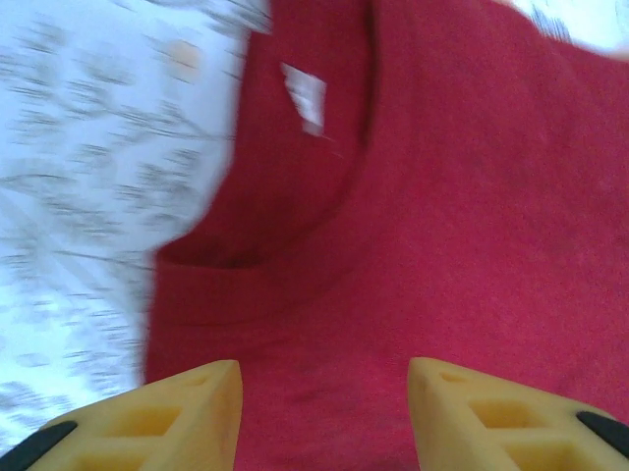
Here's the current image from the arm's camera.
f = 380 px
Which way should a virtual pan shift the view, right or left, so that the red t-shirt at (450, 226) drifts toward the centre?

right

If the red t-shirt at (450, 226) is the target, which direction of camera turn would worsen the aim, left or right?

left

